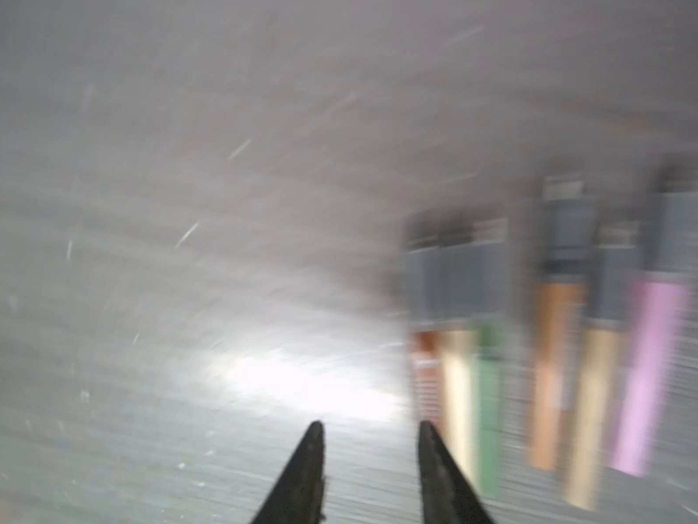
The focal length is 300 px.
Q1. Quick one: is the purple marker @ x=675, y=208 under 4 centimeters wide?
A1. Yes

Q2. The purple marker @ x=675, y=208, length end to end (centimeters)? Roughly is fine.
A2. 13 centimeters

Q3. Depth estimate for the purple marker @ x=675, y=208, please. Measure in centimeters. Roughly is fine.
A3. 11 centimeters

